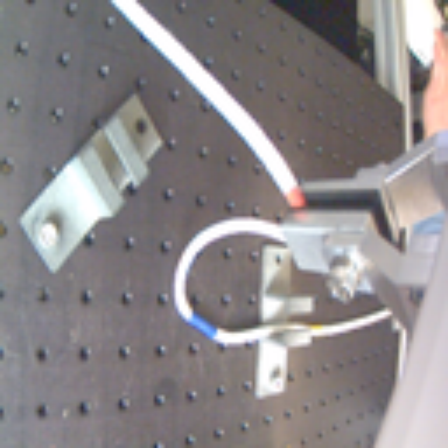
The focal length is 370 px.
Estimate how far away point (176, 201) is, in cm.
23.5
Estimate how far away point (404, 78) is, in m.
0.467
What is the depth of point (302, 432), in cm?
31.1
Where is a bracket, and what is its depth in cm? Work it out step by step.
Location: (89, 190)
Edge pixels: (36, 243), (152, 127)
Size in the image = sqrt((152 - 36)^2 + (243 - 127)^2) = 164 px
Real size ≈ 8.7 cm
Distance from the camera = focal length * real size / size in the image = 370 * 8.7 / 164 = 19.6 cm
